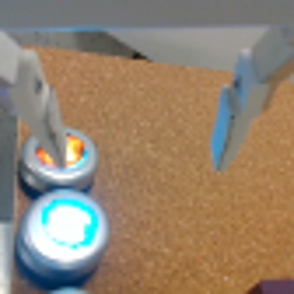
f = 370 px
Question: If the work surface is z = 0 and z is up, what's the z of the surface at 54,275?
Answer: 20 mm

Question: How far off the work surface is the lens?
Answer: 294 mm

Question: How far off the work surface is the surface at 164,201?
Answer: 0 mm

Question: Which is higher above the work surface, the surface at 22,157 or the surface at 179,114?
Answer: the surface at 22,157

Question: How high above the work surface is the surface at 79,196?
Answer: 40 mm

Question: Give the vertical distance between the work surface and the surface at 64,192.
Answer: 39 mm

